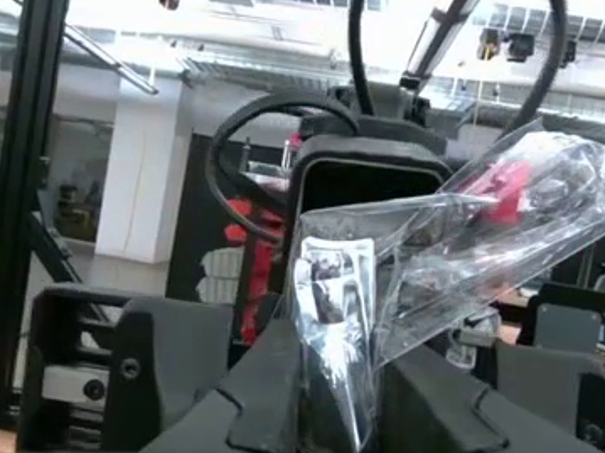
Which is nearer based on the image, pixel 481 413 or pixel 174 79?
pixel 481 413

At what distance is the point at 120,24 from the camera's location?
4.251 metres

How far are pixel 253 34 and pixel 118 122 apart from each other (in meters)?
1.531

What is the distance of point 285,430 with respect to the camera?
2.55 inches

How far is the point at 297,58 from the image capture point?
446.5 cm

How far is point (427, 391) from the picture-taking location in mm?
73

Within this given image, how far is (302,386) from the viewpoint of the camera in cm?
9.0

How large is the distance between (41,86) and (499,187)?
56.5 cm

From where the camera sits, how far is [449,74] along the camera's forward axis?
4.259m

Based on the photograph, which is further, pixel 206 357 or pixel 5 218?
pixel 5 218

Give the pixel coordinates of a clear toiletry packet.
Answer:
(442,265)

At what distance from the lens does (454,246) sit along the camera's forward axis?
0.109m

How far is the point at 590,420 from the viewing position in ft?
0.447

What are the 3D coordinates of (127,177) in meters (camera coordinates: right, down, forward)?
(-1.622, -0.448, 4.944)

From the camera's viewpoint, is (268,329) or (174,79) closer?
(268,329)

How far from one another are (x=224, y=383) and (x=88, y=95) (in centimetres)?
531.5

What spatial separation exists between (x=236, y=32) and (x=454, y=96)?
183.6 centimetres

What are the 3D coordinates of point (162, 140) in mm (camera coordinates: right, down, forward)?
(-1290, -785, 4952)
